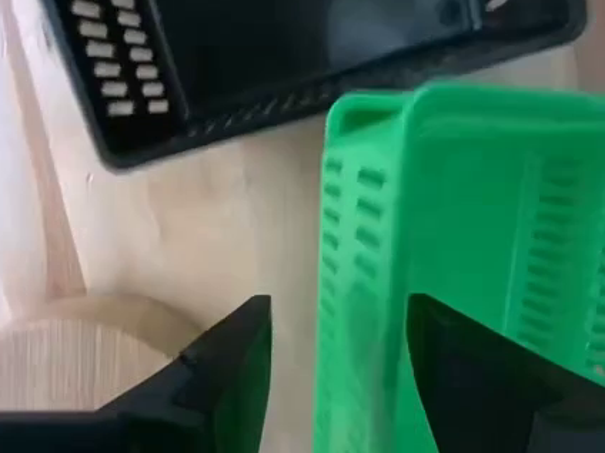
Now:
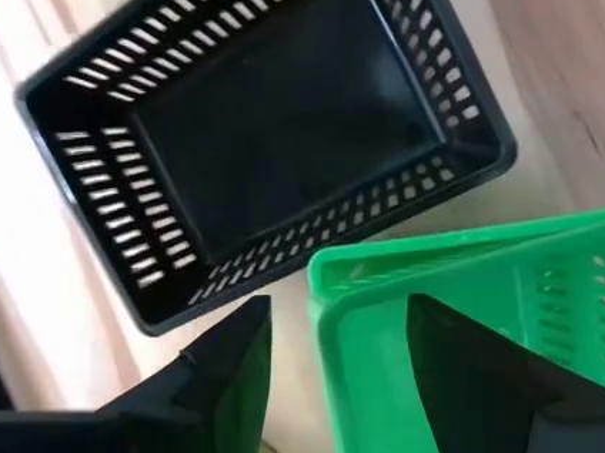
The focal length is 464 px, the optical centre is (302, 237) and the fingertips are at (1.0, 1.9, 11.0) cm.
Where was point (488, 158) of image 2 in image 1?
[548, 26]
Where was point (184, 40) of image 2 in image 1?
out of view
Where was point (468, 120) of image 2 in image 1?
out of view
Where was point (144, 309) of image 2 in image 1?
[110, 142]
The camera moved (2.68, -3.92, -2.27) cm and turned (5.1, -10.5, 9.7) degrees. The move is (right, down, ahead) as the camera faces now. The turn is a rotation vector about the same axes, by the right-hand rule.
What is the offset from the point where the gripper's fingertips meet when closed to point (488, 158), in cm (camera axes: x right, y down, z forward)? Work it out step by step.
Same point in image 1: (548, 26)
Lens distortion: small
Without the rotation = (548, 26) rotated by (-5.1, 10.5, -9.7) degrees = (615, 5)
Disparity in y = 5 - 158 = -153 px
Pixels from centre = 5 - 237 = -232 px
Depth = (focal length * move down - pixels from centre * move ahead) / disparity = (464 * (-3.92) - (-232) * (-2.27)) / (-153) = (-1818.88 - 526.64) / (-153) = -2345.52 / (-153) = 15.3 cm
Right of the camera = (x - centre x) * depth / focal length = (488 - 302) * 15.3 / 464 = 6.1 cm
Down from the camera = (y - centre y) * depth / focal length = (158 - 237) * 15.3 / 464 = -2.6 cm
From the fingertips = (right, down, depth) - fingertips = (6.1, -2.6, 15.3) - (1.0, 1.9, 11.0) = (5.1, -4.5, 4.3) cm
Would the fingertips close on that exact spot? no
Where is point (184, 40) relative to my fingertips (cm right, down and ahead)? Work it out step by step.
Same point in image 1: out of view, so can't triangulate
Estimated depth: about 19.9 cm
Right of the camera = (x - centre x) * depth / focal length = (184 - 302) * 19.9 / 464 = -5.1 cm
Down from the camera = (y - centre y) * depth / focal length = (40 - 237) * 19.9 / 464 = -8.4 cm
From the fingertips = (right, down, depth) - fingertips = (-5.1, -8.4, 19.9) - (1.0, 1.9, 11.0) = (-6.1, -10.3, 8.9) cm
Would the fingertips close on that exact spot? no
